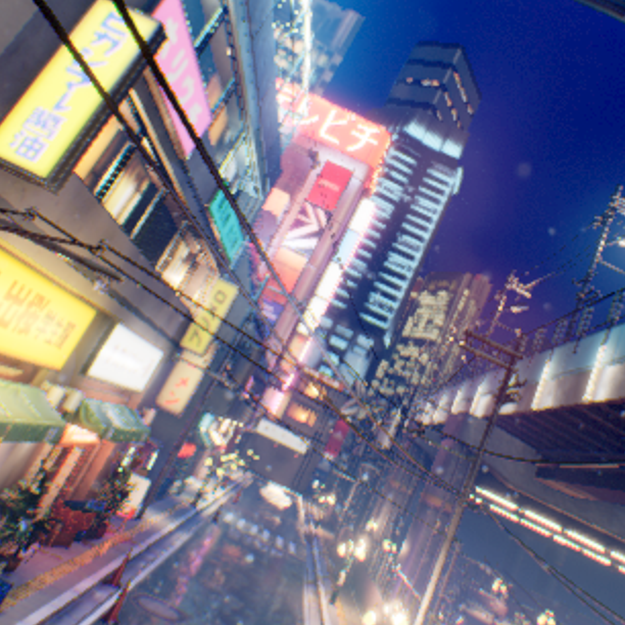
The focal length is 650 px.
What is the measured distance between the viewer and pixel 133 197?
1442cm

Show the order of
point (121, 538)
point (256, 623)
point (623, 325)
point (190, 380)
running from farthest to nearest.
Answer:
point (190, 380)
point (121, 538)
point (256, 623)
point (623, 325)

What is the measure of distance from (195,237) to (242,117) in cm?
387

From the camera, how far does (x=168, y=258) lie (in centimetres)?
1722

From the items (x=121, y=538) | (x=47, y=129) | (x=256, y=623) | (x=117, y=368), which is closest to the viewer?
(x=47, y=129)

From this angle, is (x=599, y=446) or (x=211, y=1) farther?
(x=599, y=446)

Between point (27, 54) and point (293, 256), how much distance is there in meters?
48.9

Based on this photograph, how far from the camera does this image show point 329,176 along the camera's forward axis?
5786 cm

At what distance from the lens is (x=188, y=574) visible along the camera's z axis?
2279 centimetres

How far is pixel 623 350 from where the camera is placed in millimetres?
18753

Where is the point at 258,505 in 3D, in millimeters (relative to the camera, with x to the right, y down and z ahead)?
(-3313, 12809, 49032)

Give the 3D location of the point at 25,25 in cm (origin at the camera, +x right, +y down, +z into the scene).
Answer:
(-322, -330, 747)

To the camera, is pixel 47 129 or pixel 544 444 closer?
pixel 47 129

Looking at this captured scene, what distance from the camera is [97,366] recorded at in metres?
16.2

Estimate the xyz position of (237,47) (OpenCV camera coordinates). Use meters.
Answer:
(-1.61, -5.82, 13.87)

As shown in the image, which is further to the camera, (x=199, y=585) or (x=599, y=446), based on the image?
(x=599, y=446)

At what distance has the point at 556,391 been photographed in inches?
918

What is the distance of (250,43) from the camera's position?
14.2 m

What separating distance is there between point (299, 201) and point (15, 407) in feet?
157

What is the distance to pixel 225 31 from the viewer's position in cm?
1346

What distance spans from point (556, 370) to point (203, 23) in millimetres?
17748

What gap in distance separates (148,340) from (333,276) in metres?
40.7

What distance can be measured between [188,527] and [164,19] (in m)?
24.2
